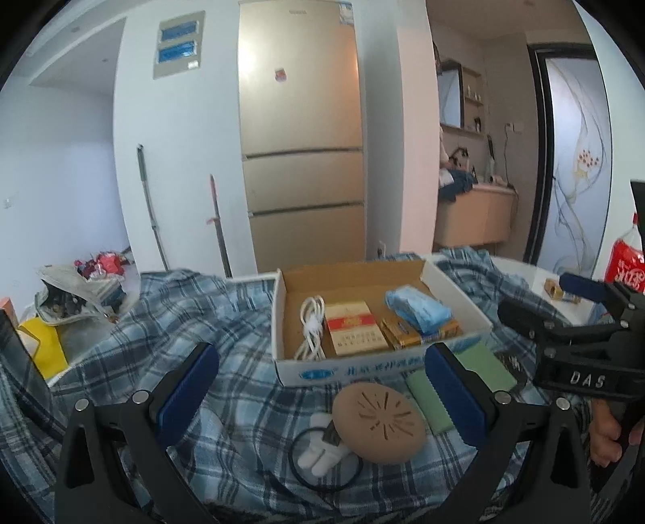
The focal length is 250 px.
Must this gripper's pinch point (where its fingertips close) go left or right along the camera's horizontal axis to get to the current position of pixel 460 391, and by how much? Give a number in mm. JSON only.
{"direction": "right", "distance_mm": 49}

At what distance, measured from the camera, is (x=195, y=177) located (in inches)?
51.02

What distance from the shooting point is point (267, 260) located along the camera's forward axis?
1.11 m

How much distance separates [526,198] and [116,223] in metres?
4.41

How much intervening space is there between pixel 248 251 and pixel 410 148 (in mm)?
1171

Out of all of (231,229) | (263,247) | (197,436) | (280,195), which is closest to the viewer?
(197,436)

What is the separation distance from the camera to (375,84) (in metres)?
1.17

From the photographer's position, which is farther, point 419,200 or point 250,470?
point 419,200

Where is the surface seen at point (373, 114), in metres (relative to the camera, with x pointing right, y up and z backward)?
(0.317, 0.970, -1.282)

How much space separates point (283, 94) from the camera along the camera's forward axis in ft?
2.64

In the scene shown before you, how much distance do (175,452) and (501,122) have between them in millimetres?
2477

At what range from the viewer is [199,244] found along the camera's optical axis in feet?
4.86

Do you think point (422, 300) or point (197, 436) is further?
point (422, 300)

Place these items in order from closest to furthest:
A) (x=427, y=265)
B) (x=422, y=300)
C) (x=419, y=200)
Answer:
(x=422, y=300), (x=427, y=265), (x=419, y=200)

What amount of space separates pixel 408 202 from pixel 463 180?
0.38 meters

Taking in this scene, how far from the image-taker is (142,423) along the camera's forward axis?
4.8cm

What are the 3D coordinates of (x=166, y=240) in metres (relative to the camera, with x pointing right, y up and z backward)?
(-1.035, 0.213, -1.405)

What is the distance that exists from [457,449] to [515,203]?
191.5cm

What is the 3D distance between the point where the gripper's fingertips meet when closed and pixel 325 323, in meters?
0.16

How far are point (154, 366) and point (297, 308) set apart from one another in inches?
8.07

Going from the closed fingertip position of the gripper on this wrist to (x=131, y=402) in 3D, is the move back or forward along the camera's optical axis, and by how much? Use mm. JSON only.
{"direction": "back", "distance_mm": 76}

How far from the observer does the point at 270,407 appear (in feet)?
0.65

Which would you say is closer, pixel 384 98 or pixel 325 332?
pixel 325 332

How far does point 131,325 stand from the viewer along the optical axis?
0.23m

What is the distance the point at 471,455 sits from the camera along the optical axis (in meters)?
0.14

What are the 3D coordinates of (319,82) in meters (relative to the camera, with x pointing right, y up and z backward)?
(-0.012, 0.790, -0.811)

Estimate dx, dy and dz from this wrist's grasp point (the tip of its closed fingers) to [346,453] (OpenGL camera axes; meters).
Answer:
(0.019, -0.101, -0.018)
